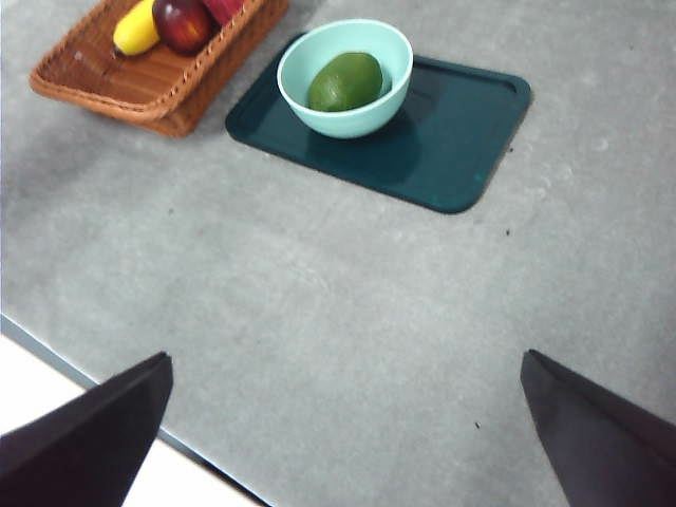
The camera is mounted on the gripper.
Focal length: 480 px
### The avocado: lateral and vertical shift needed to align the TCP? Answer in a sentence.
The horizontal and vertical correction to target the avocado is 0.1 inches left and 2.3 inches up.

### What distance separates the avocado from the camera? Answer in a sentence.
In this image, the depth of the avocado is roughly 16.2 inches.

